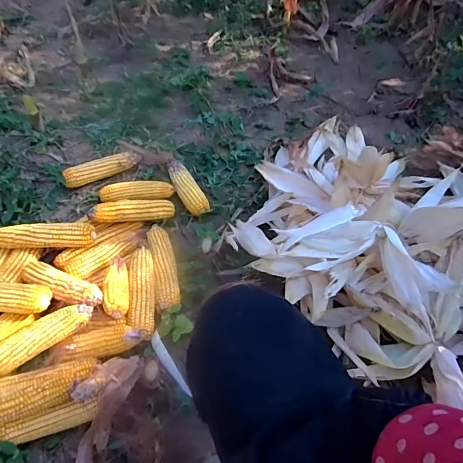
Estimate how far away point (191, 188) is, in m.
0.978
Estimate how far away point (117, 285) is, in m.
0.743
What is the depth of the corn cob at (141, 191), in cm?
97.6
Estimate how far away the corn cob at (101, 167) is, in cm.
103.6
